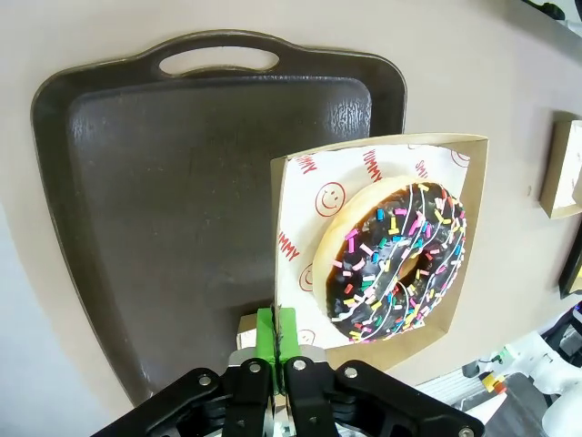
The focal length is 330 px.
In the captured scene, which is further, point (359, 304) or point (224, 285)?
point (224, 285)

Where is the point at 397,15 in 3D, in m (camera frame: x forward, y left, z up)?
(0.236, -0.098, 0.182)

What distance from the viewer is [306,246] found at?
150 millimetres

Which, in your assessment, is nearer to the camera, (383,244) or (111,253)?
(383,244)

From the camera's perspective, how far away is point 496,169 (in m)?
0.335

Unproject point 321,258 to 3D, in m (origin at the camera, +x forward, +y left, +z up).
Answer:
(0.145, -0.016, -0.015)

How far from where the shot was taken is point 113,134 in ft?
0.718

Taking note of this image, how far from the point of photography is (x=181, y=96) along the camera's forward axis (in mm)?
222

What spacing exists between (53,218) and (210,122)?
14.3 centimetres

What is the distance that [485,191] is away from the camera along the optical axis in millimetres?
345

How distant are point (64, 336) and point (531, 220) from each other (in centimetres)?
63.5

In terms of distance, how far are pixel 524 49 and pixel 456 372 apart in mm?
877

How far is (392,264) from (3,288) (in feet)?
1.180

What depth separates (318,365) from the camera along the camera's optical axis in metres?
0.101

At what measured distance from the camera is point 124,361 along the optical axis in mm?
320

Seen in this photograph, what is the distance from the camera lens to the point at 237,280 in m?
0.307

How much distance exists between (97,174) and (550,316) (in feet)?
2.958

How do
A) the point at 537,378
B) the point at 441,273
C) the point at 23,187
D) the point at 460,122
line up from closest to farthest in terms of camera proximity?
1. the point at 441,273
2. the point at 23,187
3. the point at 460,122
4. the point at 537,378

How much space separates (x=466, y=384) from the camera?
2.917 feet

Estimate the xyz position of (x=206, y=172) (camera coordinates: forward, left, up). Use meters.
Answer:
(0.254, 0.062, 0.042)

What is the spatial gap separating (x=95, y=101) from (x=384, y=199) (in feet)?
0.686

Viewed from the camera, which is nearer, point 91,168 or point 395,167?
point 395,167

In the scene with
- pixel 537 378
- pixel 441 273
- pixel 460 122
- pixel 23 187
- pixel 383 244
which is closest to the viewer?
pixel 383 244
